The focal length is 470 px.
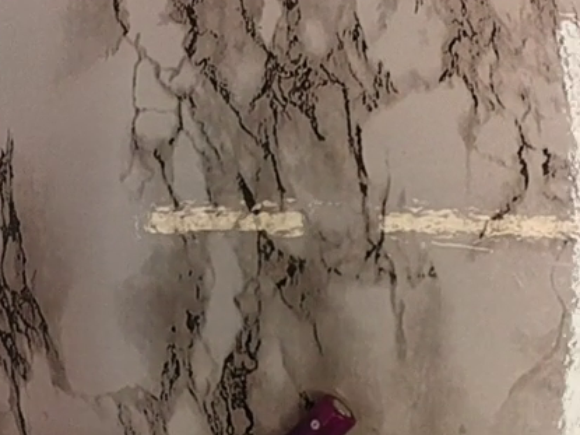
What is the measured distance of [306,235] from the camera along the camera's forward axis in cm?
11.2

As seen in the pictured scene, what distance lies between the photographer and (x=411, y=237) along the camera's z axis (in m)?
0.11

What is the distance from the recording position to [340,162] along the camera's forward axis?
0.11 m

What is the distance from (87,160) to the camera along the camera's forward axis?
0.394 ft

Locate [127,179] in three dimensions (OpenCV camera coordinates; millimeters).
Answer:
(-42, -10, 118)

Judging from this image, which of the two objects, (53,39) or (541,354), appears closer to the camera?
(541,354)

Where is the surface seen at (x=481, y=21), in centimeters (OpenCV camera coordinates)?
(4.9, -5.2, 11.0)

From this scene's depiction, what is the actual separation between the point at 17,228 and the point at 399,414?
11.6 cm

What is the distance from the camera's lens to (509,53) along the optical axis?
4.28 inches

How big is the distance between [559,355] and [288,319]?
0.230 feet

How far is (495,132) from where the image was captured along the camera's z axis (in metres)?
0.11

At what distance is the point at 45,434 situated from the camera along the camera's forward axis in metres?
0.12

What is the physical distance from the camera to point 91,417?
11.6 centimetres

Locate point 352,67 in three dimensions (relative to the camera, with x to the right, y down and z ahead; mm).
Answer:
(15, -37, 113)

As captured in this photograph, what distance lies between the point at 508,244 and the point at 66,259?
0.377ft

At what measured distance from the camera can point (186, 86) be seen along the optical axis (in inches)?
4.64

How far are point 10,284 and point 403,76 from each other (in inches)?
4.82

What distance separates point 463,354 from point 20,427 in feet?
0.43

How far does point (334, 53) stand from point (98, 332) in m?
0.10
